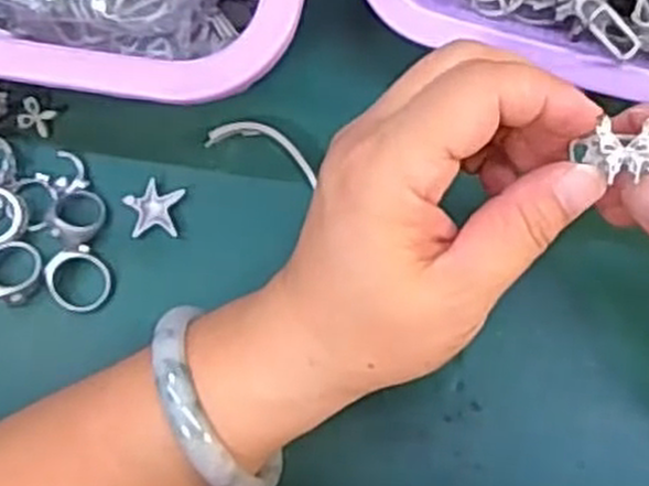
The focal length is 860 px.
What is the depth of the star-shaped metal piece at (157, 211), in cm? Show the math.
Opposite edges: (122, 198), (183, 198)
True size ≈ 2.5 cm
Apparent size = 183 − 122 = 61 px
Distance = focal length × true size ÷ apparent size = 860 × 2.5 ÷ 61 = 35.2 cm
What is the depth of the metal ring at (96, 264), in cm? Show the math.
Opposite edges: (44, 281), (113, 281)
True size ≈ 2.7 cm
Apparent size = 113 − 44 = 69 px
Distance = focal length × true size ÷ apparent size = 860 × 2.7 ÷ 69 = 33.7 cm
